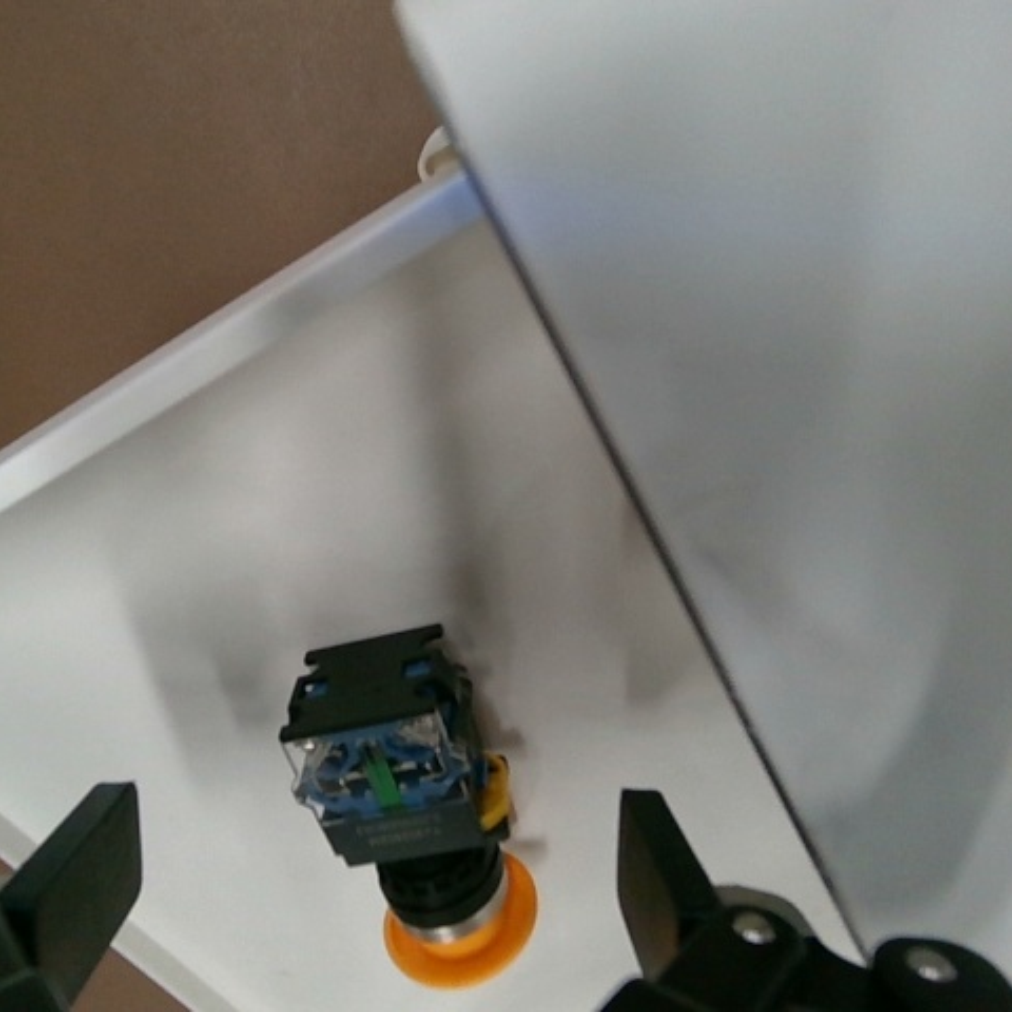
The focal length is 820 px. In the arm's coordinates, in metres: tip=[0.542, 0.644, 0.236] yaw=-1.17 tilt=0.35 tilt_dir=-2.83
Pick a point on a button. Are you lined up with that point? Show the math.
Button: pixel (393, 768)
Going straight down, the gripper lands at: (386, 798)
Error right in the picture ≈ 0.001 m
Error up in the picture ≈ 0.008 m
Picture right, in the arm's axes = (cos(yaw), sin(yaw)) = (cos(-1.17), sin(-1.17)) = (0.390, -0.921)
Picture up, in the arm's axes = (-sin(yaw), cos(yaw)) = (0.921, 0.390)
Move = error right * picture right + error up * picture up = 0.001 * (0.390, -0.921) + 0.008 * (0.921, 0.390) = (0.008, 0.002) m
Target = tip + move = (0.542, 0.644) + (0.008, 0.002) = (0.550, 0.646) m
Distance to move = sqrt(0.008^2 + 0.002^2) = 0.008 m
Lined up (within 0.02 m)? 0.008 < 0.02, so yes
